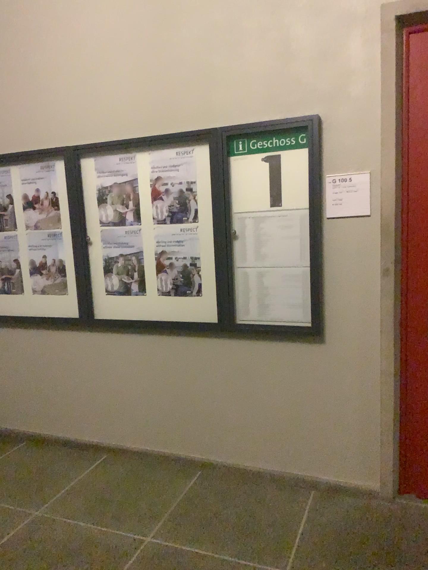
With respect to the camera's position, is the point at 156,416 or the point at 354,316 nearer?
the point at 354,316

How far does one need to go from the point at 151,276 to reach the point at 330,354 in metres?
1.14

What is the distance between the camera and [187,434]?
294cm

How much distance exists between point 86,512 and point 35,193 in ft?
6.47

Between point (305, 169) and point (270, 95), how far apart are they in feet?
1.41

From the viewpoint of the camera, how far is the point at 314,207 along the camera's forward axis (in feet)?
7.97

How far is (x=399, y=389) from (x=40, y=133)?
2633 millimetres

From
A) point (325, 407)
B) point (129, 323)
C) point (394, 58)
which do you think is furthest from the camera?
point (129, 323)

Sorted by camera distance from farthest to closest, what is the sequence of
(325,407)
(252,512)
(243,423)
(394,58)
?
1. (243,423)
2. (325,407)
3. (252,512)
4. (394,58)

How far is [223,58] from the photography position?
2531 millimetres

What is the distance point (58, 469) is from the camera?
115 inches

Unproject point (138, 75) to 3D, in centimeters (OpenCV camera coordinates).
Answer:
(-43, -117, 273)

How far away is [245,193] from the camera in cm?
259

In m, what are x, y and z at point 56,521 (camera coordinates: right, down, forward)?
(-0.80, 1.24, 2.42)

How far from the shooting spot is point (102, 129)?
9.40 feet

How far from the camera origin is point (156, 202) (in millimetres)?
2803

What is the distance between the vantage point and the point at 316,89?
2.37m

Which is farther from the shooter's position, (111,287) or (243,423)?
(111,287)

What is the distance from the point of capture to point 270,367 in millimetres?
2674

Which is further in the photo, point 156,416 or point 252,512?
point 156,416

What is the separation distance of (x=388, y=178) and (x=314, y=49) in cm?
74

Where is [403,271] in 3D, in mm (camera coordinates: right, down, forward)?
(920, -34, 2287)

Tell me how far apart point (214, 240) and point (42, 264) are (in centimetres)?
128
